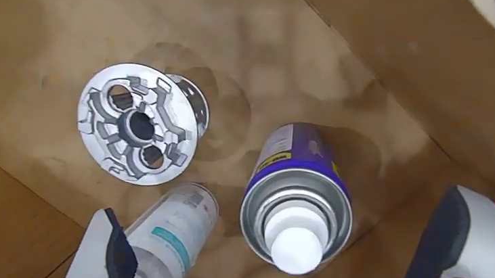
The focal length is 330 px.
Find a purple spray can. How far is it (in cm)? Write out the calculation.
Location: (298, 189)
Opposite edges: (240, 225), (341, 178)
Apparent size = √((341 - 240)² + (225 - 178)²) = 111 px
Actual size ≈ 4.1 cm
Distance = focal length · actual size / apparent size = 330 · 4.1 / 111 = 12.2 cm
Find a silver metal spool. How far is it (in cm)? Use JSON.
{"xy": [139, 125], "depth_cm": 16.3}
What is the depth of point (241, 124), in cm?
20.8
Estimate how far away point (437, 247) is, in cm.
9.0
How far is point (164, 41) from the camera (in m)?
0.191
